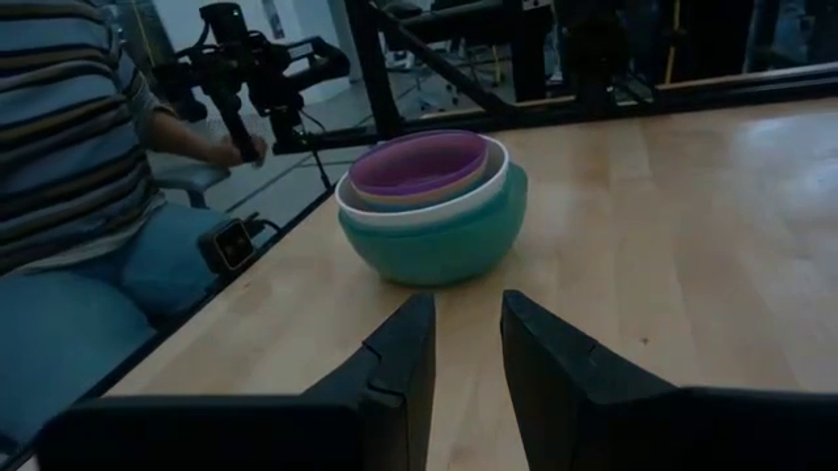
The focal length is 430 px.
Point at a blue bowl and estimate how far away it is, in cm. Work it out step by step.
Pixel: (437, 254)
Endpoints: (361, 257), (524, 212)
Size in pixels = sqrt((524 - 361)**2 + (257 - 212)**2) = 169 px
True size ~ 13.9 cm
Distance = focal length * true size / size in pixels = 430 * 13.9 / 169 = 35.4 cm
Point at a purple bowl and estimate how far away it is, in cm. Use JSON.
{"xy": [420, 161], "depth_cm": 41.5}
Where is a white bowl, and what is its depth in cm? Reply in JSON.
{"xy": [432, 215], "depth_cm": 30.6}
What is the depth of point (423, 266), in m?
0.34
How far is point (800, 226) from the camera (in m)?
0.34
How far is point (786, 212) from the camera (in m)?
0.36
